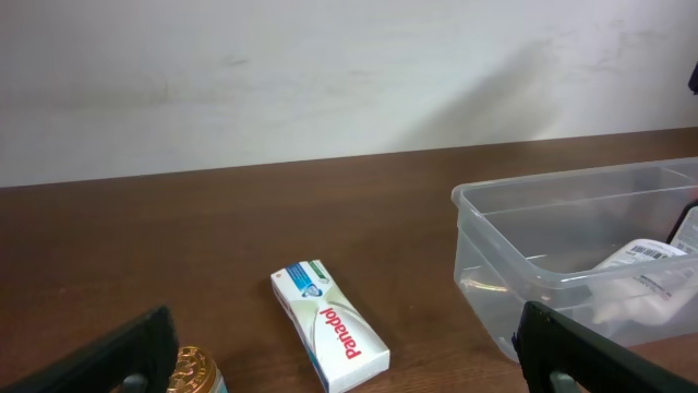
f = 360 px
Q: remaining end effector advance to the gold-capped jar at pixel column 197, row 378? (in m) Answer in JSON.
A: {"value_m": 0.070}
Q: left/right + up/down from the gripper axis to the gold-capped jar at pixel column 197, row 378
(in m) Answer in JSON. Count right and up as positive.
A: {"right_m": -0.090, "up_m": -0.117}
